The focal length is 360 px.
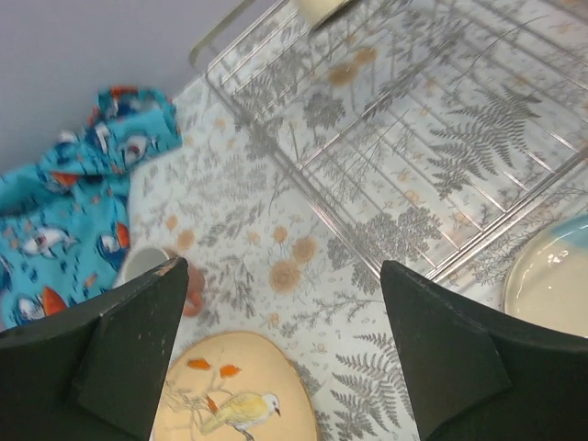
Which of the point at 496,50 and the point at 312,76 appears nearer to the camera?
the point at 496,50

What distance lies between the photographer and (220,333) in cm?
42.5

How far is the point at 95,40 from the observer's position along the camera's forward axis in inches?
19.61

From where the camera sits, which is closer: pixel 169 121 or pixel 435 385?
pixel 435 385

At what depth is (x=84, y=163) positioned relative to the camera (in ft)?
1.731

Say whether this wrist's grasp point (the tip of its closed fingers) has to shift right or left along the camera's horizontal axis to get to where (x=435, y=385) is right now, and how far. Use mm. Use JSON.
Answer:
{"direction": "right", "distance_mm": 42}

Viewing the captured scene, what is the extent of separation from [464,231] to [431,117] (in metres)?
0.149

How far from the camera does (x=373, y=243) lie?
42.0cm

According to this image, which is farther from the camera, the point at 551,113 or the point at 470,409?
the point at 551,113

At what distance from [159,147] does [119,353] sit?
51.1 centimetres

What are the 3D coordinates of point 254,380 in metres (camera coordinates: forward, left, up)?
(0.413, 0.037, -0.181)

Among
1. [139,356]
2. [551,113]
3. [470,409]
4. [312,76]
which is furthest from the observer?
[312,76]

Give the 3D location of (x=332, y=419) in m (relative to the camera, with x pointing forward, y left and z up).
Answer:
(0.383, -0.049, -0.209)

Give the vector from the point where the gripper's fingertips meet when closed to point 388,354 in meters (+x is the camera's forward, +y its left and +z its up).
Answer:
(0.233, -0.109, -0.121)

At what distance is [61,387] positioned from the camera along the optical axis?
0.067 metres

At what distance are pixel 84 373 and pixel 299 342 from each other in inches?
14.28

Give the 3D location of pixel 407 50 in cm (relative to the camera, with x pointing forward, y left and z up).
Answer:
(47.5, -16.1, 23.1)

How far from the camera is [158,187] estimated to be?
557 millimetres

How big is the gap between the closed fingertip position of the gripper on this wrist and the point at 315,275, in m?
0.289

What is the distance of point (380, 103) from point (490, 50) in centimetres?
14.2

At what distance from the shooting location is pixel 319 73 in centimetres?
51.4

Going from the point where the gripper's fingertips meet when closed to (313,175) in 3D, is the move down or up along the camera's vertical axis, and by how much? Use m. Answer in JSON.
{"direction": "up", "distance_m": 0.082}

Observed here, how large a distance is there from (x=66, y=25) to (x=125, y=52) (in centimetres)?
8.1

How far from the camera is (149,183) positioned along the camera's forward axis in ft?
1.856

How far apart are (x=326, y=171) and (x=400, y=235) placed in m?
0.125

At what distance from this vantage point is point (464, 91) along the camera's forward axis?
1.422ft

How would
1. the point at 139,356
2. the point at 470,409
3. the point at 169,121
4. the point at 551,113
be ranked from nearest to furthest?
the point at 470,409, the point at 139,356, the point at 551,113, the point at 169,121
